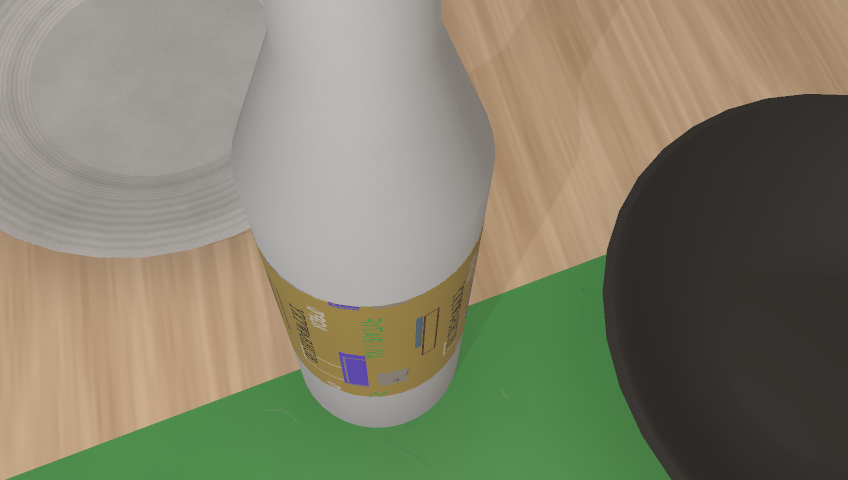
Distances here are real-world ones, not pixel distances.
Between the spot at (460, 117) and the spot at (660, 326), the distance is 170 mm.
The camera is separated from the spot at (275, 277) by 203 mm.
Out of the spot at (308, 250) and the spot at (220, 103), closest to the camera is the spot at (308, 250).
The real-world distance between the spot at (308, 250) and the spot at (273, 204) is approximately 12 mm.
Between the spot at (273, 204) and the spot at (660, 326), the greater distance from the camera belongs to the spot at (660, 326).
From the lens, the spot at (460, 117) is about 163 mm away.
